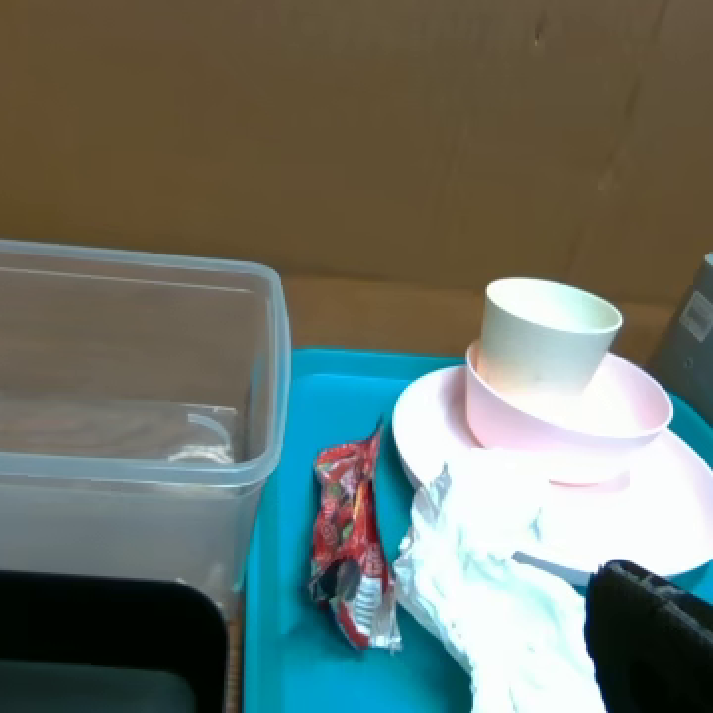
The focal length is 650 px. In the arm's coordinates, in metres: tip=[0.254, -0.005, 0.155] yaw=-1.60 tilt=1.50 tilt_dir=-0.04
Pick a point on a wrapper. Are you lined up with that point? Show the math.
Wrapper: at (345, 539)
Spot straight below the gripper: below the picture
Offset right in the picture ≈ 0.043 m
Offset up in the picture ≈ 0.141 m
Picture right, in the arm's axes = (cos(yaw), sin(yaw)) = (cos(-1.60), sin(-1.60)) = (-0.029, -1.000)
Picture up, in the arm's axes = (-sin(yaw), cos(yaw)) = (1.000, -0.029)
Move = offset right × picture right + offset up × picture up = 0.043 × (-0.029, -1.000) + 0.141 × (1.000, -0.029) = (0.140, -0.047) m
Goal = tip + move = (0.254, -0.005) + (0.140, -0.047) = (0.394, -0.052) m
Length of the move = √(0.140² + (-0.047)²) = 0.148 m
Lined up (within 0.02 m)? 0.148 ≥ 0.02, so no
